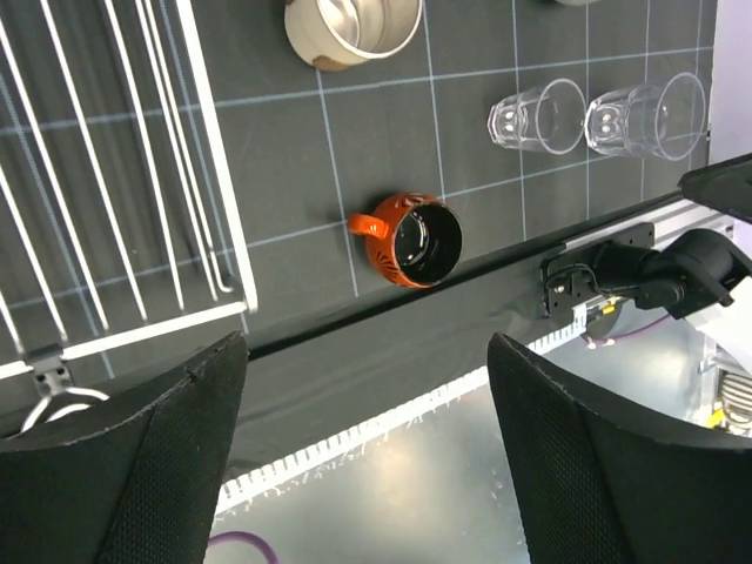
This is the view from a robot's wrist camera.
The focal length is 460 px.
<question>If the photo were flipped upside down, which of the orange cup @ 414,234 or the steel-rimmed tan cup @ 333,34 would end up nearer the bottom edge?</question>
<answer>The steel-rimmed tan cup.</answer>
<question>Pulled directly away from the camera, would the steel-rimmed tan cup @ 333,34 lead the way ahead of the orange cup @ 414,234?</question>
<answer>No.</answer>
